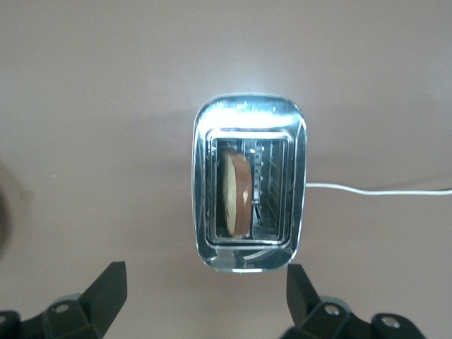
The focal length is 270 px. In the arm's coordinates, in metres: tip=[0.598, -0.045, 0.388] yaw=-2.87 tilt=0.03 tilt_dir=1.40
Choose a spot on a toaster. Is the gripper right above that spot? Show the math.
Toaster: at (242, 257)
Going straight down, the gripper lands at: (220, 189)
Error right in the picture ~ 0.030 m
Error up in the picture ~ -0.094 m
Picture right, in the arm's axes = (cos(yaw), sin(yaw)) = (cos(-2.87), sin(-2.87)) = (-0.963, -0.268)
Picture up, in the arm's axes = (-sin(yaw), cos(yaw)) = (0.268, -0.963)
Move = error right * picture right + error up * picture up = 0.030 * (-0.963, -0.268) + (-0.094) * (0.268, -0.963) = (-0.054, 0.082) m
Target = tip + move = (0.598, -0.045) + (-0.054, 0.082) = (0.544, 0.037) m
Distance to move = sqrt((-0.054)**2 + 0.082**2) = 0.098 m
Lined up (within 0.02 m)? 0.098 >= 0.02, so no
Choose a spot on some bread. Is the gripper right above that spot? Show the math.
Bread: at (236, 196)
Going straight down, the gripper lands at: (220, 189)
Error right in the picture ~ 0.020 m
Error up in the picture ~ 0.006 m (as if seen from straight overhead; perspective puts the point's pixel below the landing spot)
Picture right, in the arm's axes = (cos(yaw), sin(yaw)) = (cos(-2.87), sin(-2.87)) = (-0.963, -0.268)
Picture up, in the arm's axes = (-sin(yaw), cos(yaw)) = (0.268, -0.963)
Move = error right * picture right + error up * picture up = 0.020 * (-0.963, -0.268) + 0.006 * (0.268, -0.963) = (-0.018, -0.011) m
Target = tip + move = (0.598, -0.045) + (-0.018, -0.011) = (0.580, -0.056) m
Distance to move = sqrt((-0.018)**2 + (-0.011)**2) = 0.021 m
Lined up (within 0.02 m)? 0.021 >= 0.02, so no
